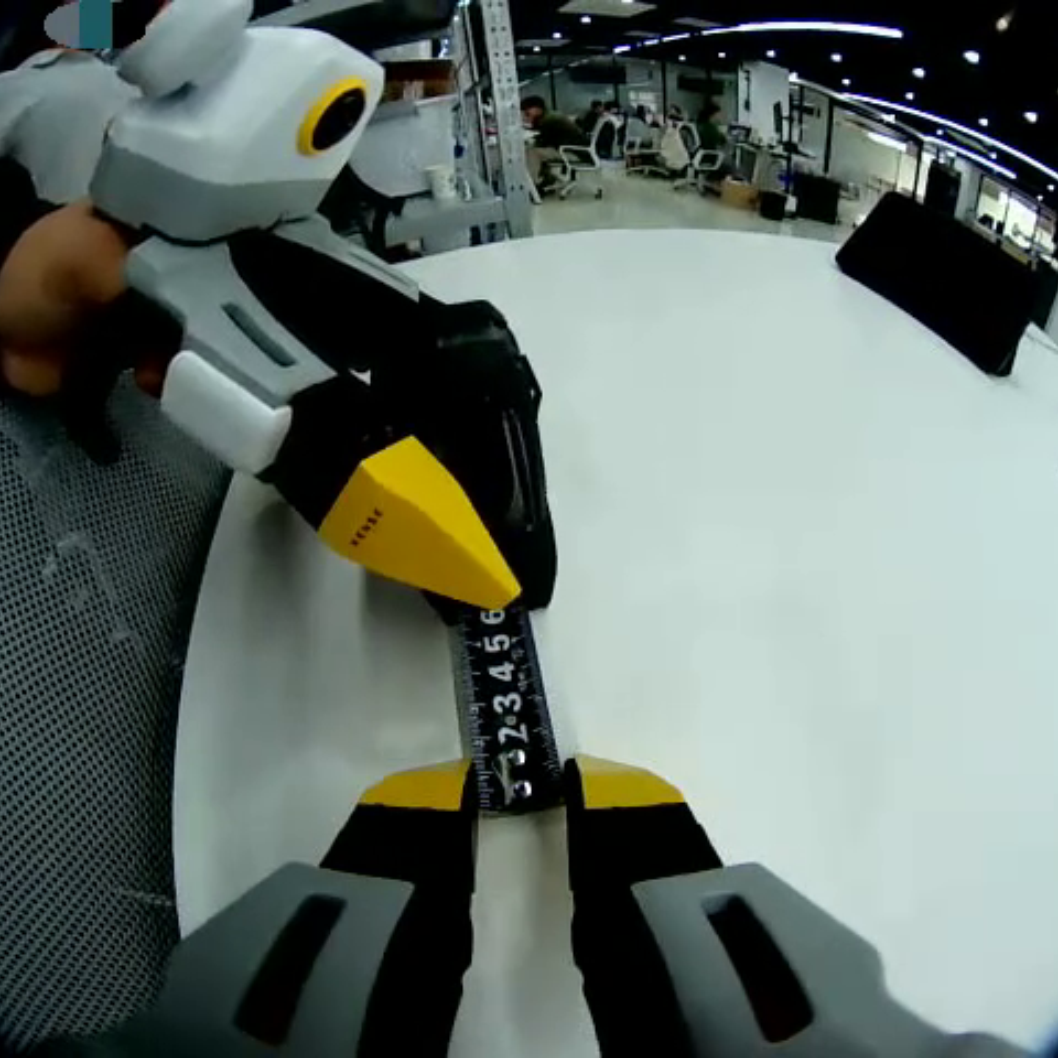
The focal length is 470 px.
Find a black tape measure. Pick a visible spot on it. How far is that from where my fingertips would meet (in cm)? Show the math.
Where the fingertips would meet: pixel (521, 755), depth: about 12.5 cm
Black tape measure: pixel (501, 699), depth: about 12.4 cm
Forward = object depth - fingertip depth = 12.4 - 12.5 = -0.1 cm
Right of the fingertips: about -0.6 cm
Down from the fingertips: about -1.8 cm
Distance = sqrt(forward^2 + right^2 + down^2) = sqrt((-0.1)^2 + (-0.6)^2 + (-1.8)^2) = 1.9 cm
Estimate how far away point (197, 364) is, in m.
0.080
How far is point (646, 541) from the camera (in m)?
0.168
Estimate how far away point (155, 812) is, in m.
0.131
